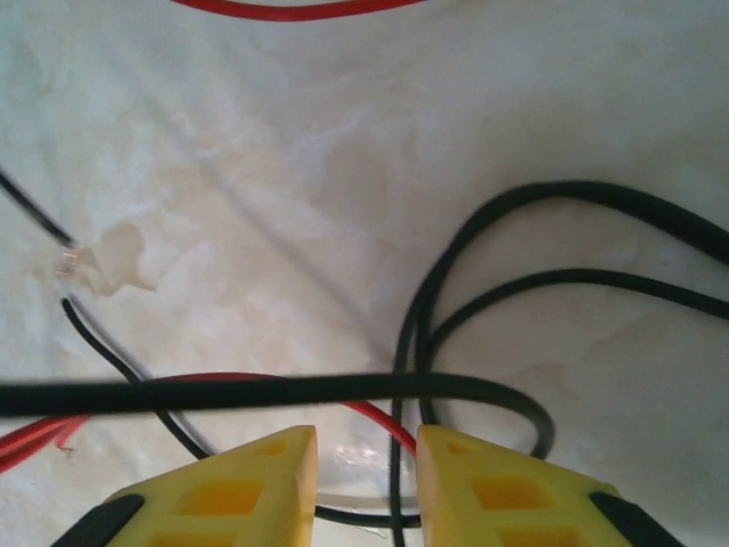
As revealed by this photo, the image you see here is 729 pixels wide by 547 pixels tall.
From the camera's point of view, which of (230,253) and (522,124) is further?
(230,253)

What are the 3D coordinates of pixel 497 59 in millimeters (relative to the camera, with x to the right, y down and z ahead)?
(30, -50, 102)

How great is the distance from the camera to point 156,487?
6.6 centimetres

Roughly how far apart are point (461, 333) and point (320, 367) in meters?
0.044

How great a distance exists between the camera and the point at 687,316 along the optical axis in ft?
0.297

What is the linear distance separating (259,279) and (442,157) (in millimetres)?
67

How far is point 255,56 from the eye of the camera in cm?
13.2

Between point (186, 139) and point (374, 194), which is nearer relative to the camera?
point (374, 194)

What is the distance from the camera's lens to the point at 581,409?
101 millimetres

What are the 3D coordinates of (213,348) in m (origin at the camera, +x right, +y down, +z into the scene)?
(-0.051, 0.023, 0.151)

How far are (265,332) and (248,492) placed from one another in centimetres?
7.3

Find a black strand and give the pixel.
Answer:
[401, 343]

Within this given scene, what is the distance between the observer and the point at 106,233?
170 millimetres

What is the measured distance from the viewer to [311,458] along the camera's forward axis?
0.275 ft

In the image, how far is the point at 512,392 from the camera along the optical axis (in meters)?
0.107

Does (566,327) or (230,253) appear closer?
(566,327)

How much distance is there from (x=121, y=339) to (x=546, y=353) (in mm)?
153

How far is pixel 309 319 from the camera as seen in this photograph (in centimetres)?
13.2
